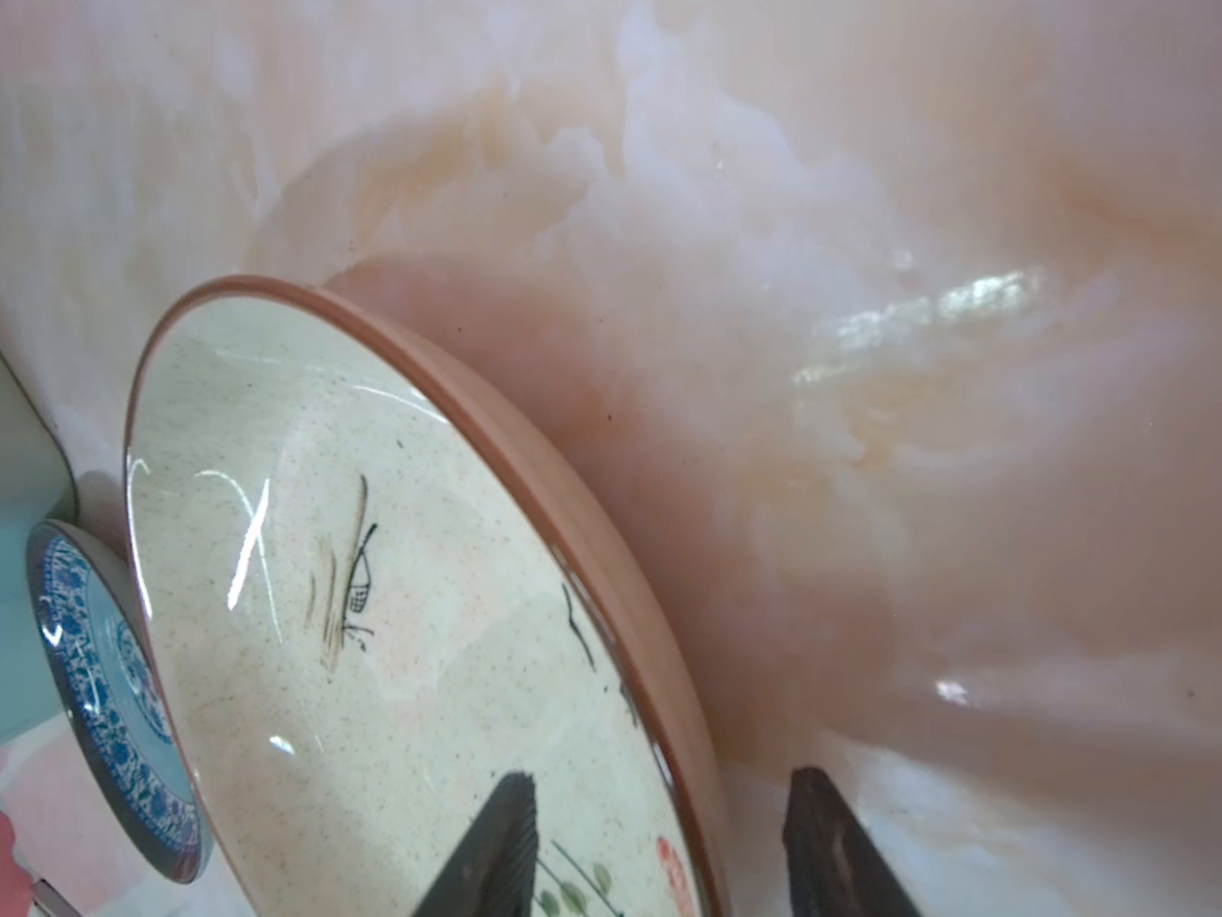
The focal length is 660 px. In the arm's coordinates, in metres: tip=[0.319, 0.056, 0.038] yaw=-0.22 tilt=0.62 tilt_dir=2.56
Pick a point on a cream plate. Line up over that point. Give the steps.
Cream plate: pixel (384, 643)
Spot straight below the gripper: (736, 697)
Error right in the picture ~ -0.095 m
Error up in the picture ~ -0.018 m, ignoring height (the point only appears above the landing spot because of the viewpoint)
Picture right, in the arm's axes = (cos(yaw), sin(yaw)) = (cos(-0.22), sin(-0.22)) = (0.976, -0.218)
Picture up, in the arm's axes = (-sin(yaw), cos(yaw)) = (0.218, 0.976)
Move = error right * picture right + error up * picture up = -0.095 * (0.976, -0.218) + (-0.018) * (0.218, 0.976) = (-0.097, 0.003) m
New position = tip + move = (0.319, 0.056) + (-0.097, 0.003) = (0.222, 0.059) m
Distance to move = sqrt((-0.097)**2 + 0.003**2) = 0.097 m
Lined up before moving (within 0.02 m)? 0.097 >= 0.02, so no
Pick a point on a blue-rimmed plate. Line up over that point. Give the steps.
Blue-rimmed plate: pixel (135, 794)
Spot straight below the gripper: (736, 697)
Error right in the picture ~ -0.308 m
Error up in the picture ~ -0.164 m
Picture right, in the arm's axes = (cos(yaw), sin(yaw)) = (cos(-0.22), sin(-0.22)) = (0.976, -0.218)
Picture up, in the arm's axes = (-sin(yaw), cos(yaw)) = (0.218, 0.976)
Move = error right * picture right + error up * picture up = -0.308 * (0.976, -0.218) + (-0.164) * (0.218, 0.976) = (-0.336, -0.093) m
New position = tip + move = (0.319, 0.056) + (-0.336, -0.093) = (-0.017, -0.037) m
Distance to move = sqrt((-0.336)**2 + (-0.093)**2) = 0.349 m
Lined up before moving (within 0.02 m)? 0.349 >= 0.02, so no
